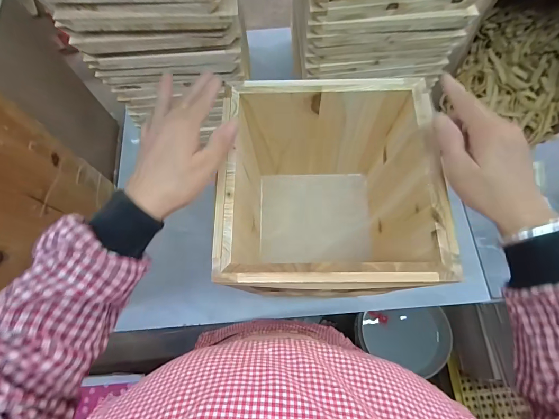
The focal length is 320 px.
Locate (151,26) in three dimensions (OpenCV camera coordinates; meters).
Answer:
(-0.172, -0.246, 0.429)

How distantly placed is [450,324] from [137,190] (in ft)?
3.27

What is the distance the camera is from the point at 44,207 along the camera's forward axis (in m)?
0.53

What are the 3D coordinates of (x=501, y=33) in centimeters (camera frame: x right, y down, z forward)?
(50.0, -39.7, 72.2)

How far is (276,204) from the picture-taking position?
1.791ft

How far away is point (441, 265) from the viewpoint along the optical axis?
0.30m

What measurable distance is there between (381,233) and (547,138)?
1.905 feet

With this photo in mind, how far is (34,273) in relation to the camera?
250mm

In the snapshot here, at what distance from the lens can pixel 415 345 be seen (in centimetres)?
105.6

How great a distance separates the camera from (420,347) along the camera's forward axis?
40.96 inches

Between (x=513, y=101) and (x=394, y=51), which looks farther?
(x=513, y=101)

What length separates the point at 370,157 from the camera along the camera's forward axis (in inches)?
20.23

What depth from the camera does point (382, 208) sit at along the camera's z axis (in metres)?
0.47

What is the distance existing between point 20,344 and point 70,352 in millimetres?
33

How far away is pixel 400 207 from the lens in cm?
41.0

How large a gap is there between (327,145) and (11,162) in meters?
0.47

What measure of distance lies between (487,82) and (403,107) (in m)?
0.46

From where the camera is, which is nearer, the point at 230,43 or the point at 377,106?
the point at 377,106

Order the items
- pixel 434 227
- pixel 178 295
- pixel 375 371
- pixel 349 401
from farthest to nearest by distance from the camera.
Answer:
pixel 178 295 > pixel 434 227 > pixel 375 371 > pixel 349 401

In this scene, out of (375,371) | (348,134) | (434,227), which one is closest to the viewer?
(375,371)

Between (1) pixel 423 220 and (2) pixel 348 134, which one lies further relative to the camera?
(2) pixel 348 134

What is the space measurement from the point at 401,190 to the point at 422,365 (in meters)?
0.87

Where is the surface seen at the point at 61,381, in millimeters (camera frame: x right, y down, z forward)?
(-170, 134, 249)
